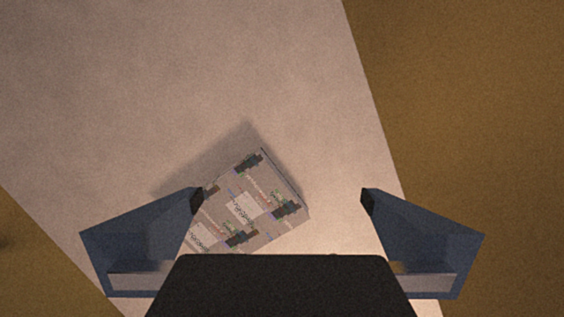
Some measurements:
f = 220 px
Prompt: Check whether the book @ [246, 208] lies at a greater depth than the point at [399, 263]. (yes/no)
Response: yes

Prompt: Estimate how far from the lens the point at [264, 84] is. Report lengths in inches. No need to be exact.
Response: 13 in

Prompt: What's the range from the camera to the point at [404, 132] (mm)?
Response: 1069 mm

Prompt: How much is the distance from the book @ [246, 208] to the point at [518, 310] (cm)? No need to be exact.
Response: 215 cm

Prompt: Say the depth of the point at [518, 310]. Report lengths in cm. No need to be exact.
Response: 142 cm

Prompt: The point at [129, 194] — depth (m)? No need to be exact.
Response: 0.40 m

